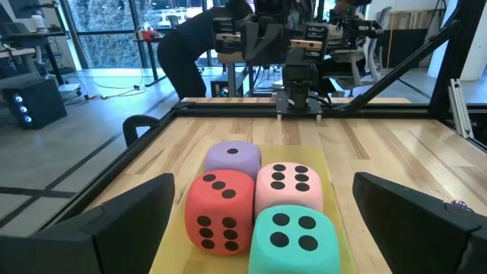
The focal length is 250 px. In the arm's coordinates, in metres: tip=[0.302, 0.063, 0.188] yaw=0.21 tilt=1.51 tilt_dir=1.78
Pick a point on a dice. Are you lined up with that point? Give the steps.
Dice: at (294, 248)
Going straight down, the gripper lands: below the image
Gap right in the image ~ 0.027 m
Gap up in the image ~ 0.067 m
Image right, in the arm's axes = (cos(yaw), sin(yaw)) = (cos(0.21), sin(0.21)) = (0.978, 0.208)
Image up, in the arm's axes = (-sin(yaw), cos(yaw)) = (-0.208, 0.978)
Move = gap right * image right + gap up * image up = 0.027 * (0.978, 0.208) + 0.067 * (-0.208, 0.978) = (0.012, 0.071) m
Target = tip + move = (0.302, 0.063) + (0.012, 0.071) = (0.314, 0.134) m
Distance to move = sqrt(0.012**2 + 0.071**2) = 0.072 m
Lined up (within 0.02 m)? 0.072 >= 0.02, so no
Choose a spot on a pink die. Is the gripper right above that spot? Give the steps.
Pink die: at (288, 185)
Going straight down, the gripper lands: below the image
Gap right in the image ~ 0.034 m
Gap up in the image ~ 0.157 m
Image right, in the arm's axes = (cos(yaw), sin(yaw)) = (cos(0.21), sin(0.21)) = (0.978, 0.208)
Image up, in the arm's axes = (-sin(yaw), cos(yaw)) = (-0.208, 0.978)
Move = gap right * image right + gap up * image up = 0.034 * (0.978, 0.208) + 0.157 * (-0.208, 0.978) = (0.001, 0.161) m
Target = tip + move = (0.302, 0.063) + (0.001, 0.161) = (0.303, 0.224) m
Distance to move = sqrt(0.001**2 + 0.161**2) = 0.161 m
Lined up (within 0.02 m)? 0.161 >= 0.02, so no
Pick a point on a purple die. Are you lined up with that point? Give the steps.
Purple die: at (233, 155)
Going straight down, the gripper lands: below the image
Gap right in the image ~ -0.034 m
Gap up in the image ~ 0.232 m
Image right, in the arm's axes = (cos(yaw), sin(yaw)) = (cos(0.21), sin(0.21)) = (0.978, 0.208)
Image up, in the arm's axes = (-sin(yaw), cos(yaw)) = (-0.208, 0.978)
Move = gap right * image right + gap up * image up = -0.034 * (0.978, 0.208) + 0.232 * (-0.208, 0.978) = (-0.082, 0.220) m
Target = tip + move = (0.302, 0.063) + (-0.082, 0.220) = (0.220, 0.283) m
Distance to move = sqrt((-0.082)**2 + 0.220**2) = 0.235 m
Lined up (within 0.02 m)? 0.235 >= 0.02, so no
